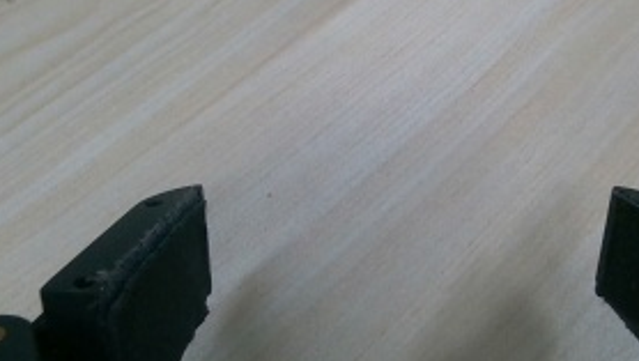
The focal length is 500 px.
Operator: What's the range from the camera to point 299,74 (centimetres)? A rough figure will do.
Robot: 14 cm.
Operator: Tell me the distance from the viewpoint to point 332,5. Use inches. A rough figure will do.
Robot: 6 in.
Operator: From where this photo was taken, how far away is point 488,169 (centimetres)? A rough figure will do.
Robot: 13 cm.
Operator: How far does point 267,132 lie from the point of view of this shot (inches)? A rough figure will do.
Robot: 5 in.
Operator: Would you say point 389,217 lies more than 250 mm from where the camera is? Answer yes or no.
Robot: No.
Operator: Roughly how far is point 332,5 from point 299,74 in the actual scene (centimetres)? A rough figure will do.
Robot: 3 cm.
